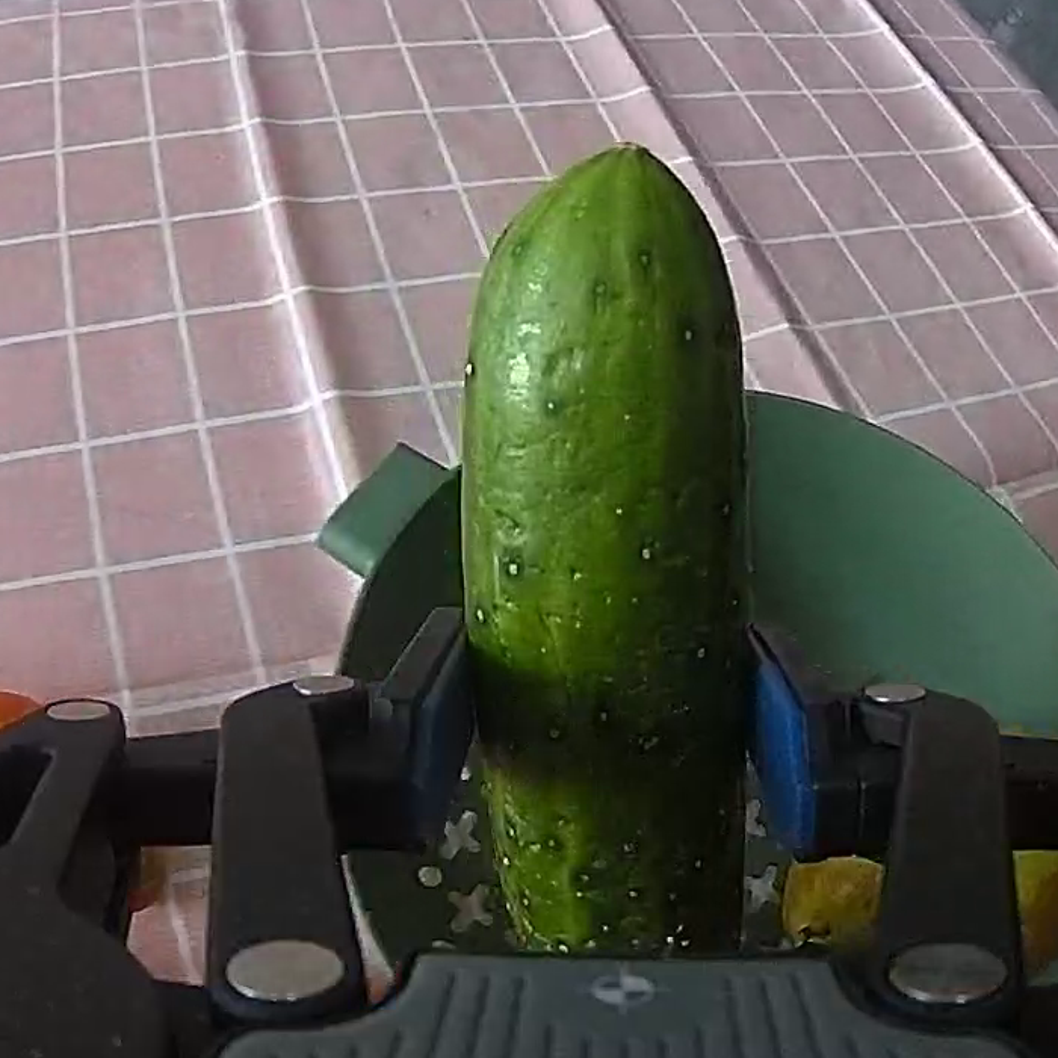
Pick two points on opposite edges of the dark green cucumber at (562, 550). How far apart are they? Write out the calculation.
Physical span ≈ 3.3 cm
Edges: (463, 552), (745, 547)
Apparent span = √((745 − 463)² + (552 − 547)²) = 282 px
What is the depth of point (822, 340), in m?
0.428
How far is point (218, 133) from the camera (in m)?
0.420
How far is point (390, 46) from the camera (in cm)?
47.9
